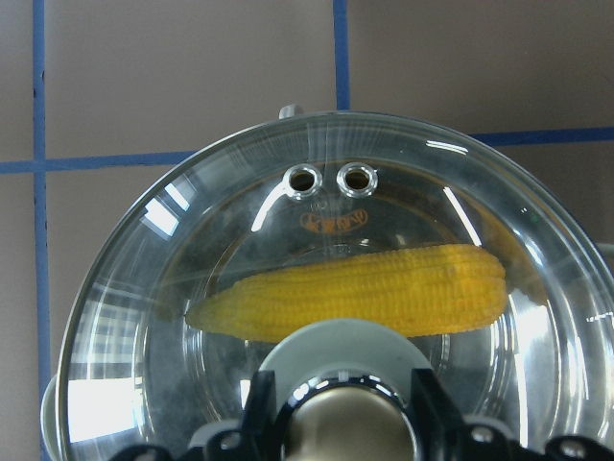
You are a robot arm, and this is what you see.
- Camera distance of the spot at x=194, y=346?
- 9.8 inches
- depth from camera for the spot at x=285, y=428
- 5.3 inches
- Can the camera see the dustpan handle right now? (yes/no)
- No
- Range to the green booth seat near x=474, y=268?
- Green booth seat not found
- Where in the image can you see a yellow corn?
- x=365, y=289
